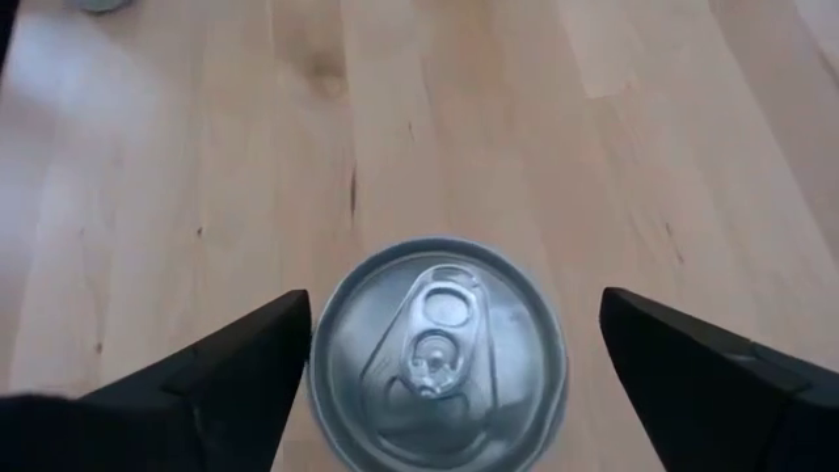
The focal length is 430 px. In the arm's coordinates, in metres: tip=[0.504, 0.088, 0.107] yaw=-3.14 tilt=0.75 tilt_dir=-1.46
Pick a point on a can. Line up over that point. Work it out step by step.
Can: at (438, 374)
Going straight down, the gripper lands at: (461, 308)
Offset right in the picture ≈ -0.005 m
Offset up in the picture ≈ -0.017 m
Picture right, in the arm's axes = (cos(yaw), sin(yaw)) = (cos(-3.14), sin(-3.14)) = (-1.000, -0.002)
Picture up, in the arm's axes = (-sin(yaw), cos(yaw)) = (0.002, -1.000)
Move = offset right × picture right + offset up × picture up = -0.005 × (-1.000, -0.002) + (-0.017) × (0.002, -1.000) = (0.005, 0.017) m
Target = tip + move = (0.504, 0.088) + (0.005, 0.017) = (0.509, 0.105) m
Length of the move = √(0.005² + 0.017²) = 0.018 m
Lined up before moving (within 0.02 m)? 0.018 < 0.02, so yes
